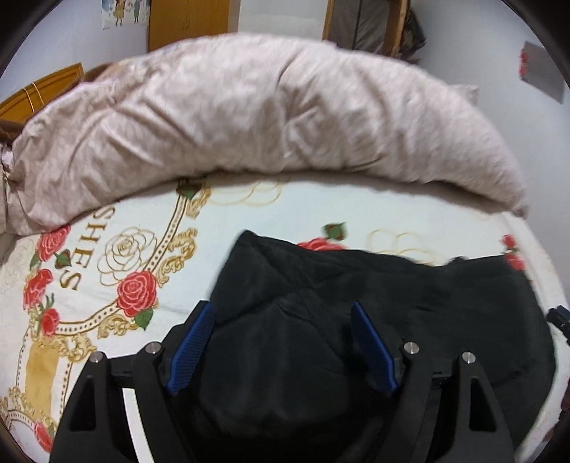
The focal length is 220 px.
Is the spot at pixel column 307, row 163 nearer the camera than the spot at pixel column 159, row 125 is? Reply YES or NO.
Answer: NO.
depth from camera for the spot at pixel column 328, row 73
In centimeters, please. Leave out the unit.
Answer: 29.3
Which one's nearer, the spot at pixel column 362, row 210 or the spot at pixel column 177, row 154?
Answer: spot at pixel column 177, row 154
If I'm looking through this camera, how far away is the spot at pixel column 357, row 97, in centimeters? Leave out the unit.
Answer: 30.7
